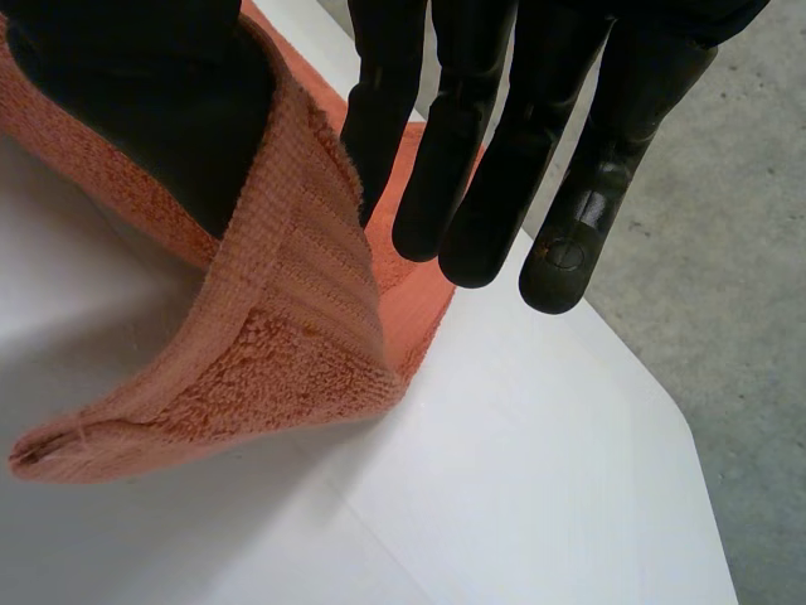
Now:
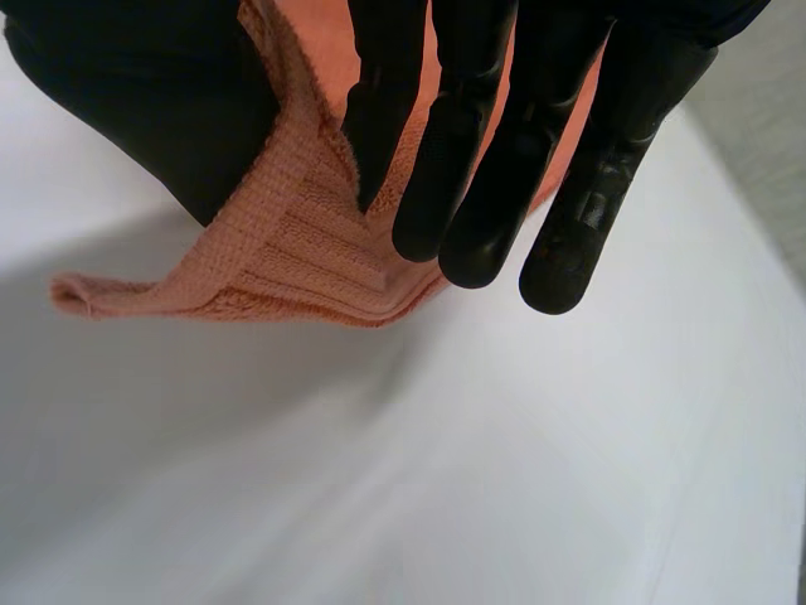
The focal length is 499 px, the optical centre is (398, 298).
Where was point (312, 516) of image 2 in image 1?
out of view
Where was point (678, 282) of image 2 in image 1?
[563, 401]
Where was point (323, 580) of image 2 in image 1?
out of view
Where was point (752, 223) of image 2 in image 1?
[602, 325]
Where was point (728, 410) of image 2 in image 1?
[647, 533]
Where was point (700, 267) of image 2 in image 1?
[577, 379]
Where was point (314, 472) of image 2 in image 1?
out of view
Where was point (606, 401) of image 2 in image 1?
[534, 576]
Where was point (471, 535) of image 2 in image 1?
out of view
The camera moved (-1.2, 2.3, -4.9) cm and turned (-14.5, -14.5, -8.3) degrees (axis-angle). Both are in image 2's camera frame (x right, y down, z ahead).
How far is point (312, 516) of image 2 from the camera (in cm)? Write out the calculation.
Match in image 1: out of view, so can't triangulate
Depth ≈ 16.5 cm
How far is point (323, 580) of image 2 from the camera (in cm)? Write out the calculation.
Match in image 1: out of view, so can't triangulate
Depth ≈ 16.1 cm
